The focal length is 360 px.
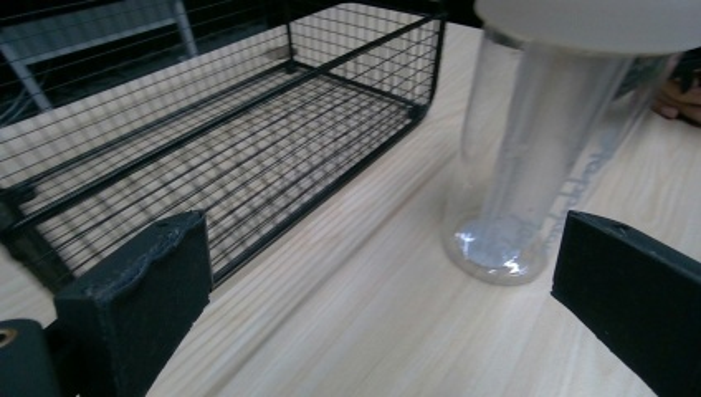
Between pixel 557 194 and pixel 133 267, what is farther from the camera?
pixel 557 194

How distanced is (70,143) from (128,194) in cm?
12.0

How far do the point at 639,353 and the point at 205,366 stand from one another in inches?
7.57

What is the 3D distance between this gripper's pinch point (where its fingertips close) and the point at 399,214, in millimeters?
161

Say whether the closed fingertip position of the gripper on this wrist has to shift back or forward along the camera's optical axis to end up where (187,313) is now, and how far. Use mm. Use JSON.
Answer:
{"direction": "back", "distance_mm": 37}

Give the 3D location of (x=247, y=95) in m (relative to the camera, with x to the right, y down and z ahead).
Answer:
(-0.120, -0.120, 0.414)

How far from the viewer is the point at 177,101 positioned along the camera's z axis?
1.316 feet

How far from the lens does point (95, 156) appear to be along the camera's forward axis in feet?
1.082

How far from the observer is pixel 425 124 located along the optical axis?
36.1cm

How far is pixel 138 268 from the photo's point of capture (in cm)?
6.1

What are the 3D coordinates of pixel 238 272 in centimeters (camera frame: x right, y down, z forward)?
(-7.4, 4.8, 23.7)

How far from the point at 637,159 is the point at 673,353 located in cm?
31.9

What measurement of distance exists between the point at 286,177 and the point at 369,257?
0.107 m

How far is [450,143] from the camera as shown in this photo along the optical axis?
338mm

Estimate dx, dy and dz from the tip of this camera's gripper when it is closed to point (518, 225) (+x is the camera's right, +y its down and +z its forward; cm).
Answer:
(8.3, 0.7, 8.4)

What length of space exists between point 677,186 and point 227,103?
0.428m

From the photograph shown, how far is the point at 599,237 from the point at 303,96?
0.369 m

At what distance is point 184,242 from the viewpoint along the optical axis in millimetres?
75

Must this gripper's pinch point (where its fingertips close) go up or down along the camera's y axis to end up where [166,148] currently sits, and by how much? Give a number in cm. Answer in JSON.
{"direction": "up", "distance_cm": 3.0}

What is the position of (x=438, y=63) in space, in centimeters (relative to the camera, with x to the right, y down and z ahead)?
(8.2, -12.5, 33.2)

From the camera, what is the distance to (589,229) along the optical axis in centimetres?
7.9

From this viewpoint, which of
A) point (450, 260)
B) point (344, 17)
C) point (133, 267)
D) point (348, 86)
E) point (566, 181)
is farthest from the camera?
point (344, 17)

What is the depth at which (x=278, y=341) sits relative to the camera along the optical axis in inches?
7.97

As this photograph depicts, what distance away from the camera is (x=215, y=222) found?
264mm

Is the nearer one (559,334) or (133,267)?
(133,267)

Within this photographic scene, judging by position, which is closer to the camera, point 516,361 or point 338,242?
point 516,361

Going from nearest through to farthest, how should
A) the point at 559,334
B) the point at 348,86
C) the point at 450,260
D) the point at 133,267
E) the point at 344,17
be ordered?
the point at 133,267 → the point at 559,334 → the point at 450,260 → the point at 348,86 → the point at 344,17
